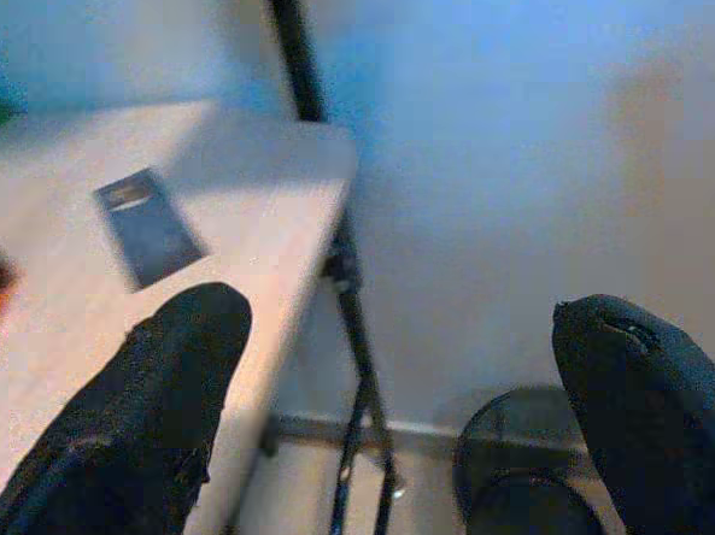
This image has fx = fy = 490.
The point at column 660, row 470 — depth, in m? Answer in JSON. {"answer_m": 0.07}
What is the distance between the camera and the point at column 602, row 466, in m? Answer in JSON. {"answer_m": 0.08}
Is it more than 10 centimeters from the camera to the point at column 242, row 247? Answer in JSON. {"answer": true}
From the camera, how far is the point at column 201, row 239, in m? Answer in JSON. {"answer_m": 0.27}
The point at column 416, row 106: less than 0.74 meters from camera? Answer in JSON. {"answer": true}
